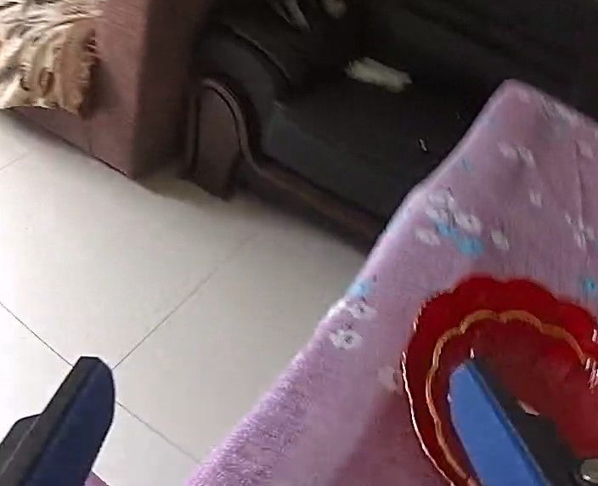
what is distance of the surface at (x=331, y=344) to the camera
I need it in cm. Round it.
35
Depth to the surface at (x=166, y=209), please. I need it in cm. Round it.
150
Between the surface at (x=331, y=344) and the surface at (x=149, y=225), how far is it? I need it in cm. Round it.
119
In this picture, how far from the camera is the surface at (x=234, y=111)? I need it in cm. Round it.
139
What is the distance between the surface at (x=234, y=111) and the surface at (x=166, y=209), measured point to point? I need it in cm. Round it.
36
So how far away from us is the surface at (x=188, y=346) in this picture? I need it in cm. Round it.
121
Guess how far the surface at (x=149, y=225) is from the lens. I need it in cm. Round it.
145
